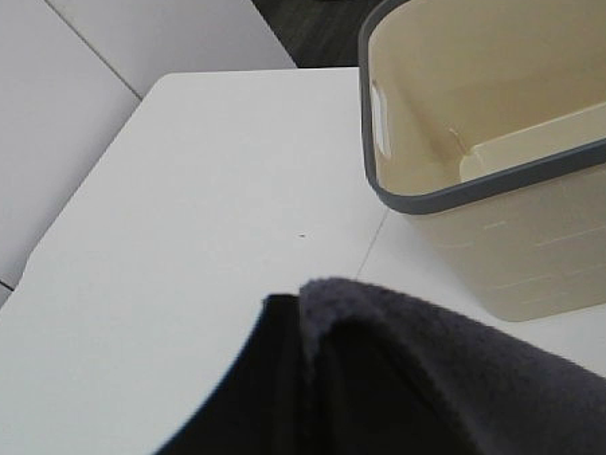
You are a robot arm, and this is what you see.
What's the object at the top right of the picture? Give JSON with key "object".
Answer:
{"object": "bin"}
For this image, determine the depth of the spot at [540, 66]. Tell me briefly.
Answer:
The scene depth at the spot at [540, 66] is 63.1 centimeters.
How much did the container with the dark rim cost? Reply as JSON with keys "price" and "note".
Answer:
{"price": null, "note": "can't tell the price from the photo"}
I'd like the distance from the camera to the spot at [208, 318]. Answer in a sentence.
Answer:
Looking through the camera, the spot at [208, 318] is about 78.5 centimeters away.
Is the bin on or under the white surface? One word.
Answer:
On
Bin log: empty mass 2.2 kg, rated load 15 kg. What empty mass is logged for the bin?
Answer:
The bin's logged empty mass is 2.2 kg.
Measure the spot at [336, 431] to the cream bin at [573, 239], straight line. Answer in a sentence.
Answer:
A string stretched from the spot at [336, 431] to the cream bin at [573, 239] would measure 44.2 centimeters.
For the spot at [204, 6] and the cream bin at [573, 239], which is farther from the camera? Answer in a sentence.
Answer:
Of the spot at [204, 6] and the cream bin at [573, 239], the one sitting further away is the spot at [204, 6].
